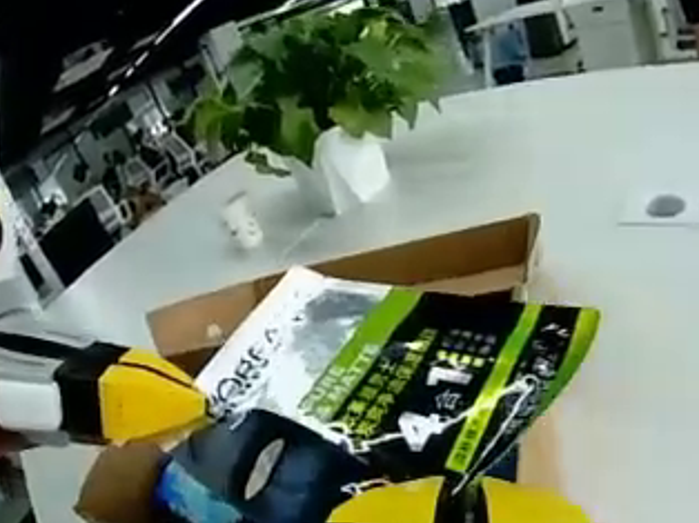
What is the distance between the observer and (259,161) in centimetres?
66.8

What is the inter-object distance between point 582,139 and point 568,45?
428.8 centimetres

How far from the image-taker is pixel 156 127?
5.75 m

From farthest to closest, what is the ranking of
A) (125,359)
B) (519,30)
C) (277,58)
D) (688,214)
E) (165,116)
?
1. (165,116)
2. (519,30)
3. (277,58)
4. (688,214)
5. (125,359)

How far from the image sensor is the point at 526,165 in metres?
0.57

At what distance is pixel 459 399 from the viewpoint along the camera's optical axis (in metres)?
0.14

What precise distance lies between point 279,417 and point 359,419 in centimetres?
3.5

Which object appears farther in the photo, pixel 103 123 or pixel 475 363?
pixel 103 123

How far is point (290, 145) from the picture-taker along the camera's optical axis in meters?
0.55

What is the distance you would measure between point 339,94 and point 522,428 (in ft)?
1.77

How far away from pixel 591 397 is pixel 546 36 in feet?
15.08

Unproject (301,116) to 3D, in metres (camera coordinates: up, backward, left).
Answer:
(0.171, -0.545, 0.062)

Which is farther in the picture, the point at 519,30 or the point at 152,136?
the point at 152,136

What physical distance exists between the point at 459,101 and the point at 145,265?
2.734 feet

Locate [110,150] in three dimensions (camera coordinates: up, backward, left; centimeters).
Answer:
(144.0, -565.5, 330.4)

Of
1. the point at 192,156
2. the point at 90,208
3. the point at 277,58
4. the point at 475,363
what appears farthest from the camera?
the point at 192,156

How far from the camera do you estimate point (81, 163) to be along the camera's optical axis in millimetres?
5480

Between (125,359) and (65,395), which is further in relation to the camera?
(125,359)

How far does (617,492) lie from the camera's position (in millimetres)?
191

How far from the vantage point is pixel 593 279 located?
1.103 ft

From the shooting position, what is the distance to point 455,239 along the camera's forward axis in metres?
0.40

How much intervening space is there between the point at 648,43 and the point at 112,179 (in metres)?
6.04

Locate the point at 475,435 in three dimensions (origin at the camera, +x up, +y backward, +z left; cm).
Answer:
(-5.2, -13.0, -3.6)
